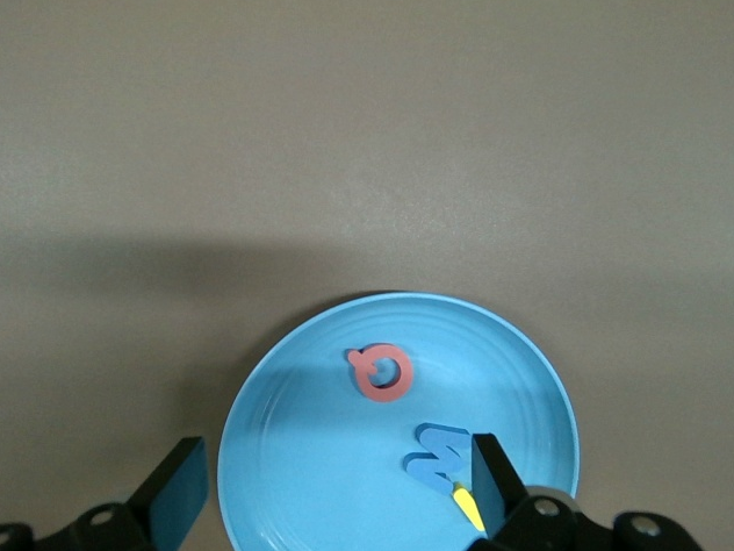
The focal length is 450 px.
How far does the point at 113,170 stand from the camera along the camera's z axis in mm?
240

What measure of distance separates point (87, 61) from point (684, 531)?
12.09 inches

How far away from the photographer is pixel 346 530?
257 mm

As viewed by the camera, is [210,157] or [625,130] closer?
[210,157]

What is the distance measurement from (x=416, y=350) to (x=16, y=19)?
27.2 cm

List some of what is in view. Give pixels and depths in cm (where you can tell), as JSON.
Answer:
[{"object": "yellow letter", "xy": [465, 506]}, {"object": "blue plate", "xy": [286, 460], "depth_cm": 25.0}]

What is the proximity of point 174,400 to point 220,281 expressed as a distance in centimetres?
7.1

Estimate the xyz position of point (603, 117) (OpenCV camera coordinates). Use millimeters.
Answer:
(140, -94, 265)

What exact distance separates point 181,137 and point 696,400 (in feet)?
1.142

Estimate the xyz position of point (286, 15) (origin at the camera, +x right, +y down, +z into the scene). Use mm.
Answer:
(-44, -142, 244)

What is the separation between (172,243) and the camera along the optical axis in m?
0.246

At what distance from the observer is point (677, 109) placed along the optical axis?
26.8 centimetres

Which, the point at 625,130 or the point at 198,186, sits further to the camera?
the point at 625,130

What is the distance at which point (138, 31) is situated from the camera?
23.8 cm

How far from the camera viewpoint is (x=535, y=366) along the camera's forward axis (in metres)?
0.248

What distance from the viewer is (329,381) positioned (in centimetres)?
25.0

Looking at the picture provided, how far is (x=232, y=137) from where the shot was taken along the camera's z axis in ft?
0.805
